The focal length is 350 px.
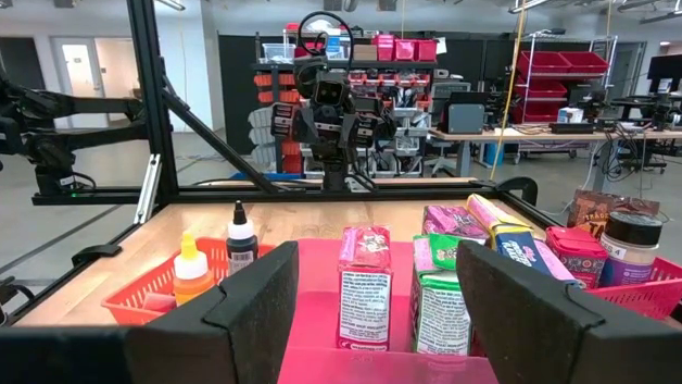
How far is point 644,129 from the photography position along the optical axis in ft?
7.935

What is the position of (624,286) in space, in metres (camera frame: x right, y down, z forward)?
(0.282, 0.094, 0.341)

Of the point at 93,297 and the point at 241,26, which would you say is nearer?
the point at 93,297

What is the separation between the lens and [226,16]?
4587 mm

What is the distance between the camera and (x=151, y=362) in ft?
0.127

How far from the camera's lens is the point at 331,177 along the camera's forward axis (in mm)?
770

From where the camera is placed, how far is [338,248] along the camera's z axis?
421 mm

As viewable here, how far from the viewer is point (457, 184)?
32.73 inches

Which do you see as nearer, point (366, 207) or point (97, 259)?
point (97, 259)

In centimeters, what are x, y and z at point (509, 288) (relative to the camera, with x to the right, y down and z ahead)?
(3.8, 2.1, 7.7)

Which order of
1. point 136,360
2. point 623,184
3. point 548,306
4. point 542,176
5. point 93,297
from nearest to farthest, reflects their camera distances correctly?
point 136,360
point 548,306
point 93,297
point 623,184
point 542,176

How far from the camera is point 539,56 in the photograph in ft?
14.349

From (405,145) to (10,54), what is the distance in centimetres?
508.1

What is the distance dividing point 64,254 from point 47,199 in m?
2.013

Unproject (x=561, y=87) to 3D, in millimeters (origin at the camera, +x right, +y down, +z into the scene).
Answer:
(2879, -1358, 4511)

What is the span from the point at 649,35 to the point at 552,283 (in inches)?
256.26

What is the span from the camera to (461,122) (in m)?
2.306

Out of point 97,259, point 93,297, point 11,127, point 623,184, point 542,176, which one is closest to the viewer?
point 93,297

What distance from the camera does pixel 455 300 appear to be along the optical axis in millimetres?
226

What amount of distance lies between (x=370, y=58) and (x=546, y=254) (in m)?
2.287

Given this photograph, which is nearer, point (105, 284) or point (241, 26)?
point (105, 284)

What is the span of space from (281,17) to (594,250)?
5.003 metres

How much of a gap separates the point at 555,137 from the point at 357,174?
2.123 meters
